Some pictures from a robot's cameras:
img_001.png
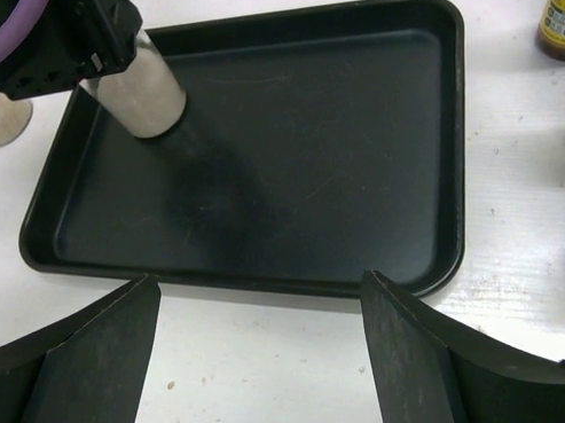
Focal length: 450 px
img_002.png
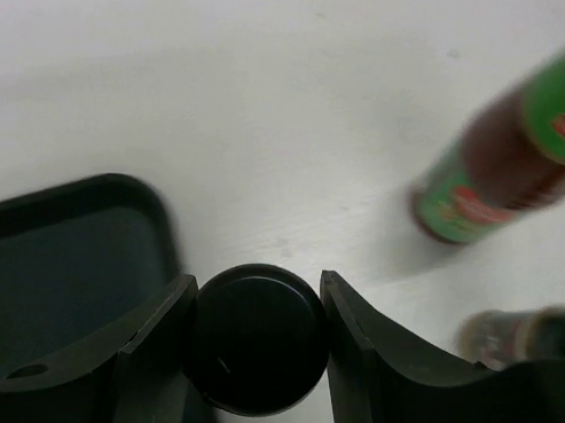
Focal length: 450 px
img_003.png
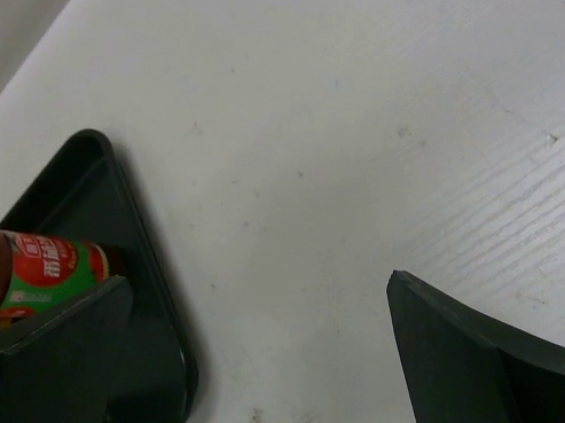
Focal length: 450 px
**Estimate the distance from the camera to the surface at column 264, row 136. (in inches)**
Depth: 11.0 in.

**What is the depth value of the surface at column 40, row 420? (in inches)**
It's roughly 3.5 in from the lens.

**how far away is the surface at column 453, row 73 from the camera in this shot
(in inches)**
It's roughly 8.8 in from the lens.

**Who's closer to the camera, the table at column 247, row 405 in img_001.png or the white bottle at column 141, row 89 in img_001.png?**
That's the table.

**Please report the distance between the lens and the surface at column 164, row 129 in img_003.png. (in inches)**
It's 13.0 in away.

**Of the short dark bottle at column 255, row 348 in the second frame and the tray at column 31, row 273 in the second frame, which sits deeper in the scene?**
I'd go with the tray.

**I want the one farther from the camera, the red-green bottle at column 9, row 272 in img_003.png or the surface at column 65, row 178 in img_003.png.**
The farther one is the surface at column 65, row 178 in img_003.png.

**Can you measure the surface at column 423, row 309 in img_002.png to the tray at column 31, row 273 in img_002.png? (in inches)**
Approximately 9.5 in.

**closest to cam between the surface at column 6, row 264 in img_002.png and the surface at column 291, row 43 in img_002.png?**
Should be the surface at column 6, row 264 in img_002.png.

